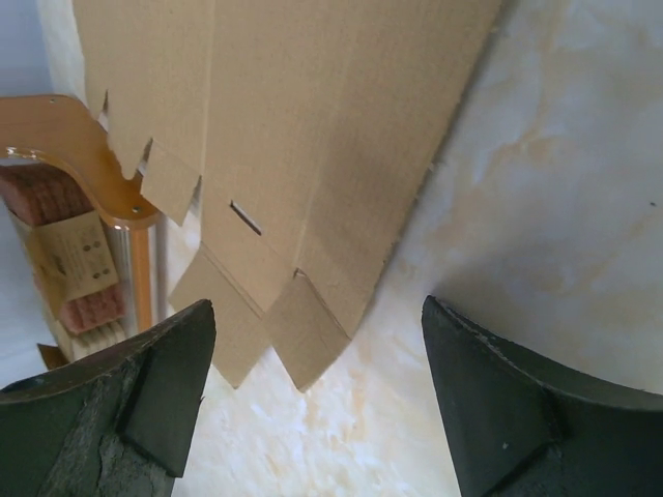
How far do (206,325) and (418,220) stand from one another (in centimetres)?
8.1

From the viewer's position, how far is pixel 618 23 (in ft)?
0.288

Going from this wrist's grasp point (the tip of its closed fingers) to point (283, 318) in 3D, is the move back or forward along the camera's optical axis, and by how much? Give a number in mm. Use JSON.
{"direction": "forward", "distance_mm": 56}

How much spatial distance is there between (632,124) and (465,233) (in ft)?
0.172

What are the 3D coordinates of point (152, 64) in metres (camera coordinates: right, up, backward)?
(-0.110, 0.115, -0.248)

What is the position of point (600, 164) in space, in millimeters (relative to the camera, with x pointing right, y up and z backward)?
(66, 22, -98)

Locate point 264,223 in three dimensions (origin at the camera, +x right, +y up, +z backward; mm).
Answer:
(-35, 15, -215)

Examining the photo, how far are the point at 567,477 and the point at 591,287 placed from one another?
0.061 metres

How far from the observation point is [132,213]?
0.287 m

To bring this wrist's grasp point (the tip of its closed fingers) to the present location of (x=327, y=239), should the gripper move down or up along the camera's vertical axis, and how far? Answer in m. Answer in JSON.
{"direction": "up", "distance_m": 0.026}

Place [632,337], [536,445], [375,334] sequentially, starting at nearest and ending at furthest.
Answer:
[536,445], [632,337], [375,334]

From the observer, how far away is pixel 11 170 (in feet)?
1.145

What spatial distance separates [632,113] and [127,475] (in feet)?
0.440

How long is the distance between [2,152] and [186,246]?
0.508 feet

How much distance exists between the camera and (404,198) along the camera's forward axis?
0.473 feet

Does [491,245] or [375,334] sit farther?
[375,334]

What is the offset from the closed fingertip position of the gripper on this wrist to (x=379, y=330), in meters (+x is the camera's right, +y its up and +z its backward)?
(0.025, -0.014, -0.027)

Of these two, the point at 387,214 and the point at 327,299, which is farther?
the point at 327,299

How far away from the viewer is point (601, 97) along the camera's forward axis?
0.094 meters

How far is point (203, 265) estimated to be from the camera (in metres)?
0.276

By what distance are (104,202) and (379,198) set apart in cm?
22.4

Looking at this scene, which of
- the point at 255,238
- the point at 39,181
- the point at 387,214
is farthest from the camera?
the point at 39,181

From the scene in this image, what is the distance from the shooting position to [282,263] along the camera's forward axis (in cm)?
21.4

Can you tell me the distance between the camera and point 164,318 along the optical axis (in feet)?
1.281

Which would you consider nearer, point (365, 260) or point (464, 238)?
point (464, 238)

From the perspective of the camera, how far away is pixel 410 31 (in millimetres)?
123

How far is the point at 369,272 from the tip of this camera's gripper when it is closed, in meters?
0.028
